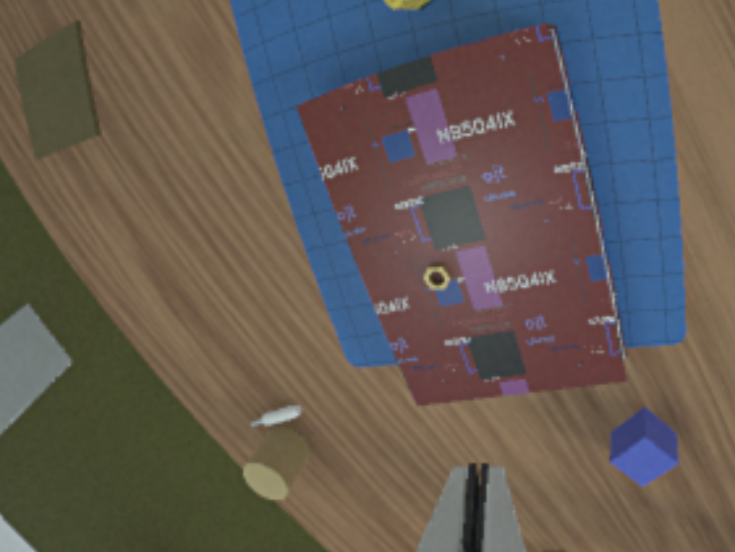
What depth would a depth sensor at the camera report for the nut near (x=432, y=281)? 30.1 centimeters
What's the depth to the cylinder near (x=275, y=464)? 41.4 centimeters
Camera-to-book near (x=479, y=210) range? 27.8 centimeters
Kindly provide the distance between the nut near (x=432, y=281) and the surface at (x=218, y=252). 17.1 centimeters
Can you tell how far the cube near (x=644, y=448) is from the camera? 29.1 centimeters
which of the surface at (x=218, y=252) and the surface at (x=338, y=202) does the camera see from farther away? the surface at (x=218, y=252)
